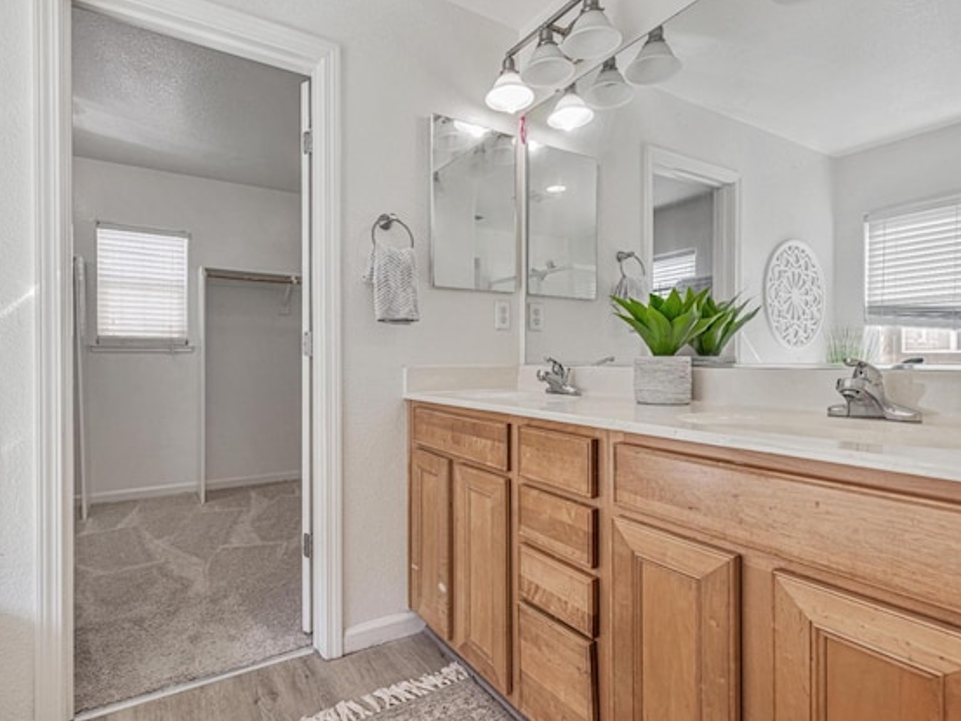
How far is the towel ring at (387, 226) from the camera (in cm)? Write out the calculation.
Edge pixels: (370, 234), (414, 235)
Real span: about 16.1 cm
Span in pixels = sqrt((414 - 370)^2 + (235 - 234)^2) = 44 px
Focal length: about 510 px
Depth = focal length * real span / span in pixels = 510 * 16.1 / 44 = 186.6 cm
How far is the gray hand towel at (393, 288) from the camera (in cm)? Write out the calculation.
Edge pixels: (390, 245), (395, 322)
Real span: about 27.1 cm
Span in pixels = sqrt((395 - 390)^2 + (322 - 245)^2) = 77 px
Depth = focal length * real span / span in pixels = 510 * 27.1 / 77 = 179.5 cm
